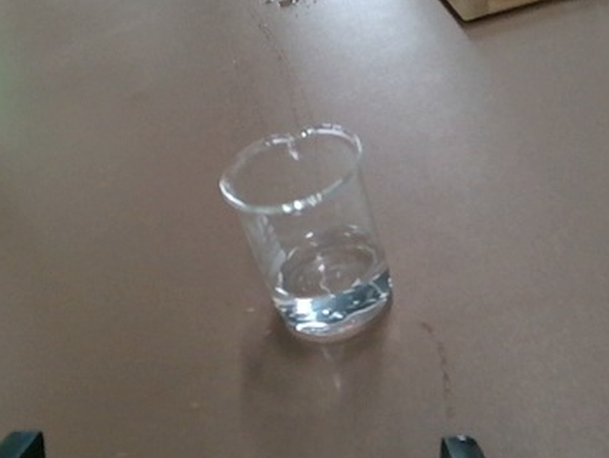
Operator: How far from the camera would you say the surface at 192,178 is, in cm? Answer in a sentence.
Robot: The photo places the surface at 192,178 at a depth of 35.6 cm.
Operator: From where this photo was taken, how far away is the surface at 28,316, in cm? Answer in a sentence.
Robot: Looking through the camera, the surface at 28,316 is about 29.7 cm away.
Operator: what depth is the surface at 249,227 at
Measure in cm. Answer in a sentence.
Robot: The depth of the surface at 249,227 is 23.4 cm.
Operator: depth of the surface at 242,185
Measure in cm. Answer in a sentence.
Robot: From the lens, the surface at 242,185 is about 26.4 cm away.
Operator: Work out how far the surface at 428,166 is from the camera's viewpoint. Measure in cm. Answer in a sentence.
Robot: From where the picture was taken, the surface at 428,166 is about 30.5 cm away.
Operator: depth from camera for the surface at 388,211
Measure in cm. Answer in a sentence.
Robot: From where the picture was taken, the surface at 388,211 is about 28.6 cm away.
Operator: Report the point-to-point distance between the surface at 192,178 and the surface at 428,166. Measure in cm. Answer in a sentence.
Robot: The distance separating the surface at 192,178 and the surface at 428,166 is roughly 12.6 cm.
